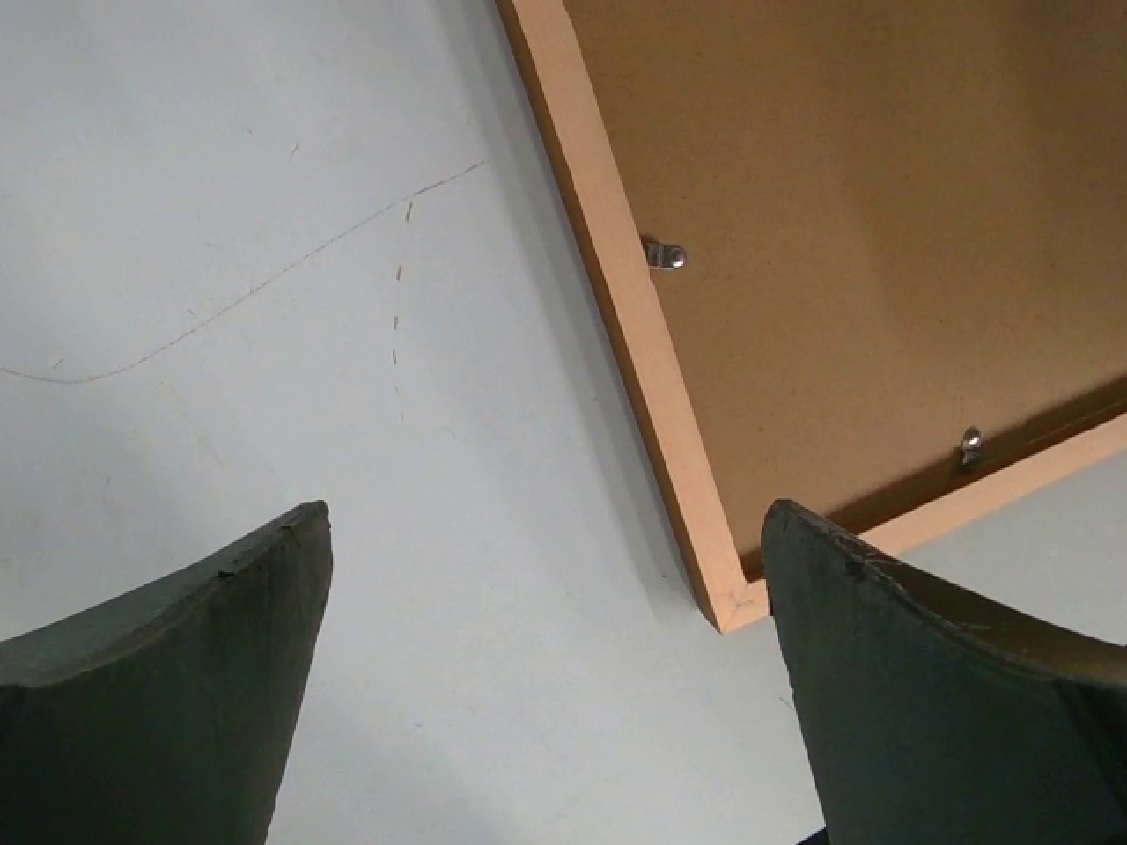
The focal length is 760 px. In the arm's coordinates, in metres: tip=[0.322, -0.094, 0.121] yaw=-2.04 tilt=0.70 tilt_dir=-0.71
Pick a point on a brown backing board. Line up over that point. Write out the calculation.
Brown backing board: at (965, 192)
Spot straight below the gripper: (483, 417)
Offset right in the picture ≈ 0.177 m
Offset up in the picture ≈ 0.076 m
Picture right, in the arm's axes = (cos(yaw), sin(yaw)) = (cos(-2.04), sin(-2.04)) = (-0.452, -0.892)
Picture up, in the arm's axes = (-sin(yaw), cos(yaw)) = (0.892, -0.452)
Move = offset right × picture right + offset up × picture up = 0.177 × (-0.452, -0.892) + 0.076 × (0.892, -0.452) = (-0.012, -0.192) m
Goal = tip + move = (0.322, -0.094) + (-0.012, -0.192) = (0.310, -0.286) m
Distance to move = √((-0.012)² + (-0.192)²) = 0.192 m
Already lined up (within 0.02 m)? 0.192 ≥ 0.02, so no
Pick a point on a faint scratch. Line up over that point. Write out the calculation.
Faint scratch: at (254, 289)
Spot straight below the gripper: (483, 417)
Offset right in the picture ≈ -0.070 m
Offset up in the picture ≈ 0.044 m
Picture right, in the arm's axes = (cos(yaw), sin(yaw)) = (cos(-2.04), sin(-2.04)) = (-0.452, -0.892)
Picture up, in the arm's axes = (-sin(yaw), cos(yaw)) = (0.892, -0.452)
Move = offset right × picture right + offset up × picture up = -0.070 × (-0.452, -0.892) + 0.044 × (0.892, -0.452) = (0.071, 0.043) m
Goal = tip + move = (0.322, -0.094) + (0.071, 0.043) = (0.393, -0.051) m
Distance to move = √(0.071² + 0.043²) = 0.083 m
Already lined up (within 0.02 m)? 0.083 ≥ 0.02, so no
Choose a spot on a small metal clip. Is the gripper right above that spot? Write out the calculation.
Small metal clip: at (664, 254)
Spot straight below the gripper: (483, 417)
Offset right in the picture ≈ 0.061 m
Offset up in the picture ≈ 0.054 m
Picture right, in the arm's axes = (cos(yaw), sin(yaw)) = (cos(-2.04), sin(-2.04)) = (-0.452, -0.892)
Picture up, in the arm's axes = (-sin(yaw), cos(yaw)) = (0.892, -0.452)
Move = offset right × picture right + offset up × picture up = 0.061 × (-0.452, -0.892) + 0.054 × (0.892, -0.452) = (0.021, -0.079) m
Goal = tip + move = (0.322, -0.094) + (0.021, -0.079) = (0.343, -0.173) m
Distance to move = √(0.021² + (-0.079)²) = 0.082 m
Lined up (within 0.02 m)? 0.082 ≥ 0.02, so no
